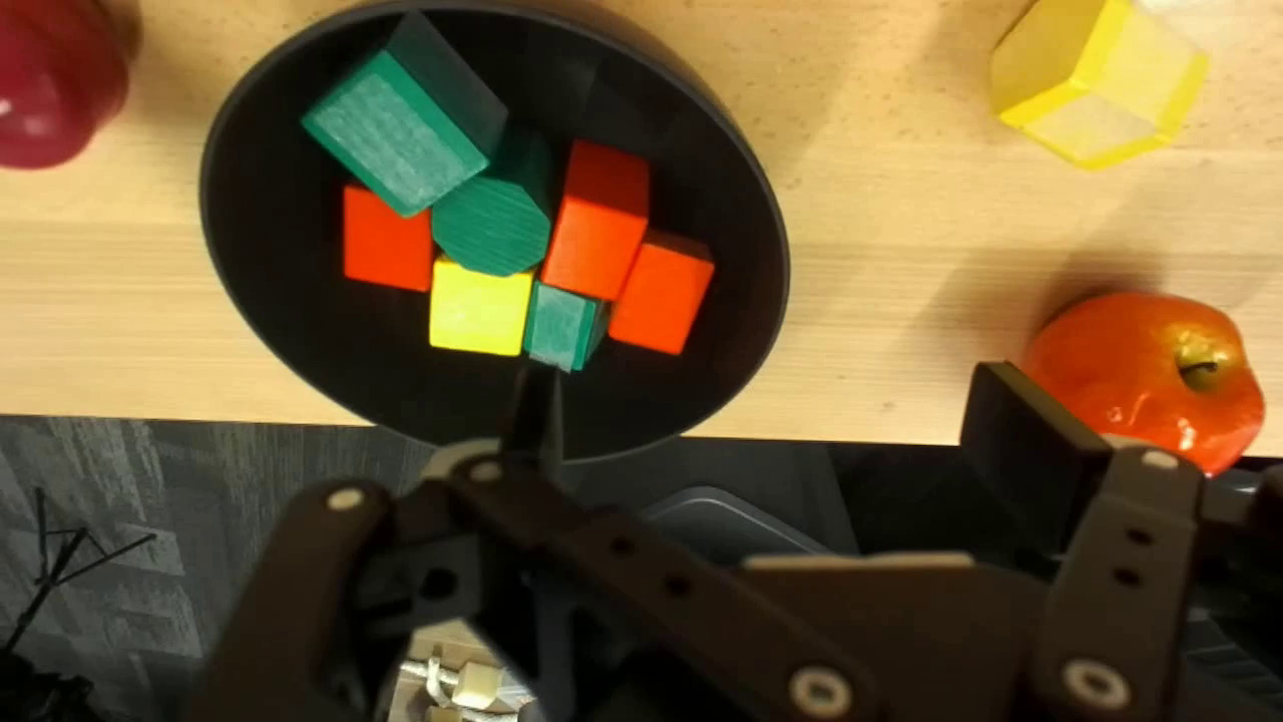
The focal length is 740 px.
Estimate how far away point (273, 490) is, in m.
2.06
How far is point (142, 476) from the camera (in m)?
2.04
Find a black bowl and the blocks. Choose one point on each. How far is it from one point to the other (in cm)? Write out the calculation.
Black bowl: pixel (277, 211), depth ≈ 22.6 cm
Blocks: pixel (481, 308), depth ≈ 26.2 cm
Offset in the image plane ≈ 6.1 cm
Depth offset = 26.2 − 22.6 = 3.6 cm
Distance = √(offset in the image plane² + depth offset²) = √(6.1² + 3.6²) = 7.1 cm
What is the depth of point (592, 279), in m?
0.25
